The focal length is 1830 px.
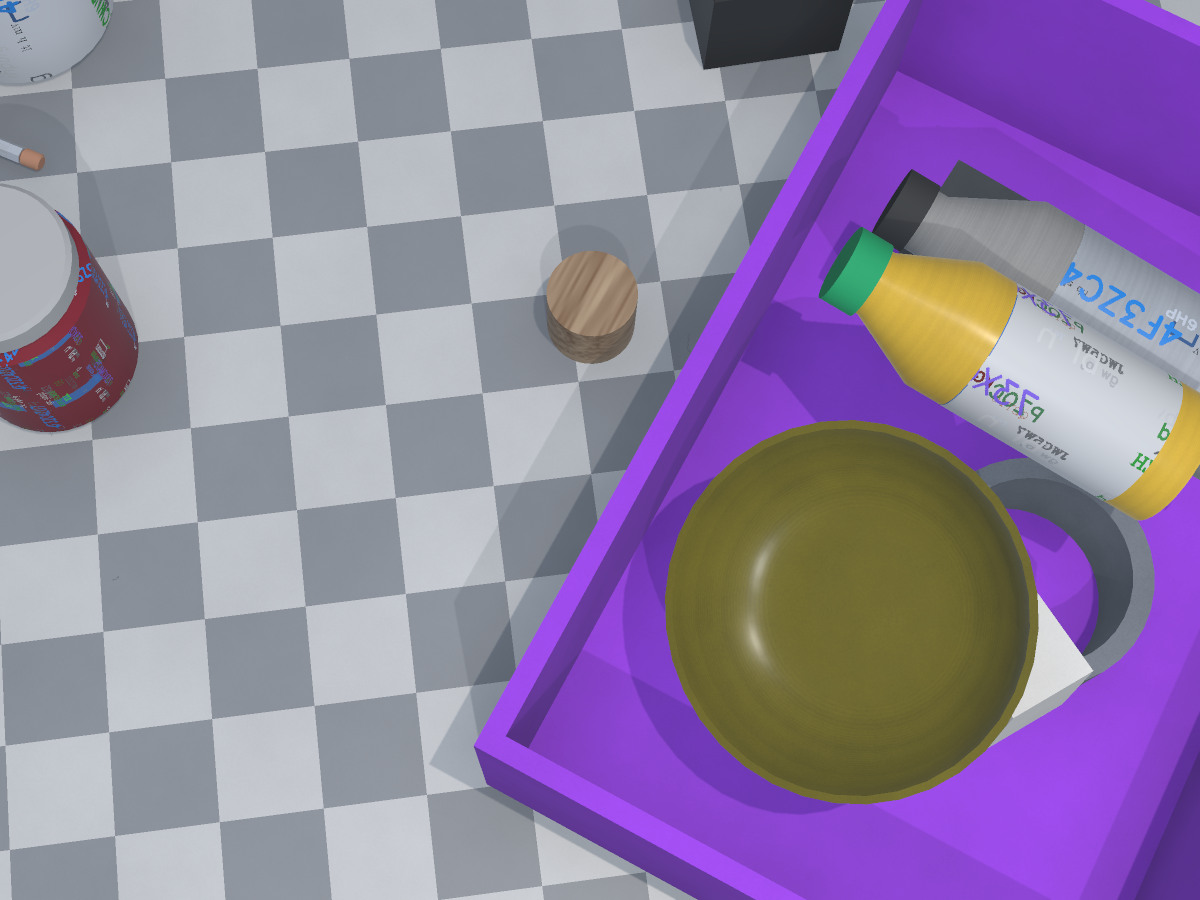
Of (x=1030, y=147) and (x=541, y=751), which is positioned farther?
(x=1030, y=147)

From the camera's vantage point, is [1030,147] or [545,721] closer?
[545,721]

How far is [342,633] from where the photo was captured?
76.3 centimetres

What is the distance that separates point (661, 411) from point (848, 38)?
26.9 centimetres

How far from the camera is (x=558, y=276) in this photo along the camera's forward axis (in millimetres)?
773

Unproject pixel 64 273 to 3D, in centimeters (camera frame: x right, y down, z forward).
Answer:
(-20.2, -6.7, 69.0)

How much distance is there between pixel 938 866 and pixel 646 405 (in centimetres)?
22.8

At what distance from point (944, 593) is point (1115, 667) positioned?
0.14 metres

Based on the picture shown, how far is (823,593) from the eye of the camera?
2.247 ft

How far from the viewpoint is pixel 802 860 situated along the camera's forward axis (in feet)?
2.42

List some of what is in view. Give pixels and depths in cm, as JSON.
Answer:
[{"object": "bottle", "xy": [1024, 372], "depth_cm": 64.8}, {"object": "bowl", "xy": [851, 612], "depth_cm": 68.1}]

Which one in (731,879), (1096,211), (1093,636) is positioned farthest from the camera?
(1096,211)

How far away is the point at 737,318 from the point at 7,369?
0.28 m

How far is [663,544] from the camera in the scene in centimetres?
77.4

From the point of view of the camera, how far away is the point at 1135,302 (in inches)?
27.32

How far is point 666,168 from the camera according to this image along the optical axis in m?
0.83

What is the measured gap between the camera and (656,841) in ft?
2.05

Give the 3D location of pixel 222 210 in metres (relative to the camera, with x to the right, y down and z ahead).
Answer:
(-0.168, -0.107, 0.816)
